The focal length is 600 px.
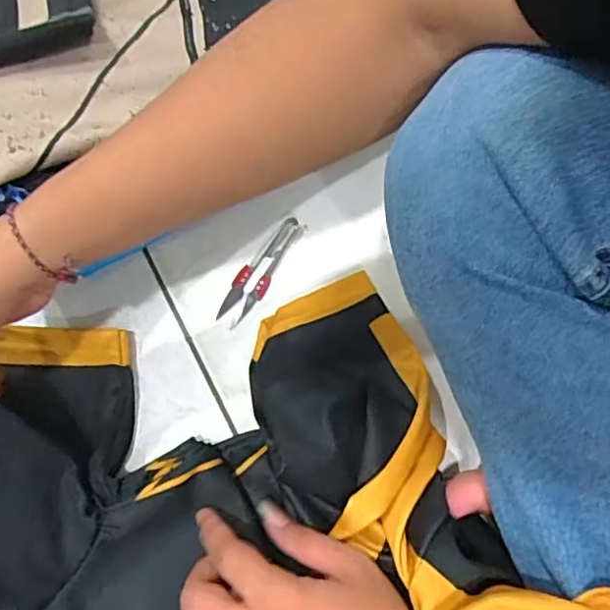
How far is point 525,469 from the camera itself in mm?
302

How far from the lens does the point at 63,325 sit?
453mm

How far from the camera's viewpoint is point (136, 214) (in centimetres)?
31.4

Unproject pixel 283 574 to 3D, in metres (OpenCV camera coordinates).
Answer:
(-0.012, 0.146, 0.322)

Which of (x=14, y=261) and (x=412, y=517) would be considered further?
(x=412, y=517)

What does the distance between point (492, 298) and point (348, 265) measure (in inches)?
8.82

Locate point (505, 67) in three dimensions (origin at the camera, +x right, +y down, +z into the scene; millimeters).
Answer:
(81, -96, 249)

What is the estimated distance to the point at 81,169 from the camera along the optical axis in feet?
1.002

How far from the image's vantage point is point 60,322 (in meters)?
0.453

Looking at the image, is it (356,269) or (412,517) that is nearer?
(412,517)

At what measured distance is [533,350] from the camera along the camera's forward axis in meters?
0.263

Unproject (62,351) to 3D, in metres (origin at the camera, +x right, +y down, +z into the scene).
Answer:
(-0.177, 0.034, 0.433)

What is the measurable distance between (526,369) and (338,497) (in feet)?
0.493

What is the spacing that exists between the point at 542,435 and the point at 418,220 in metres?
0.117

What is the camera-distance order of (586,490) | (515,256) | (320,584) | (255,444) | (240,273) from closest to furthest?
(515,256) < (586,490) < (320,584) < (255,444) < (240,273)

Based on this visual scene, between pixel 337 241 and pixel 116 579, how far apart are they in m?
0.292

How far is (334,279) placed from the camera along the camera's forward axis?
0.476 meters

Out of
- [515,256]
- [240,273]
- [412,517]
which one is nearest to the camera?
[515,256]

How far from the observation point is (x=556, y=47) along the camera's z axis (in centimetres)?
24.5

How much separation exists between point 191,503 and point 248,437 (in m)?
0.058

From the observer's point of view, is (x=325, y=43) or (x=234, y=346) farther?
(x=234, y=346)

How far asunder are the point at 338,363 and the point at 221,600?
178 mm

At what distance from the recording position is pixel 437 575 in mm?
318
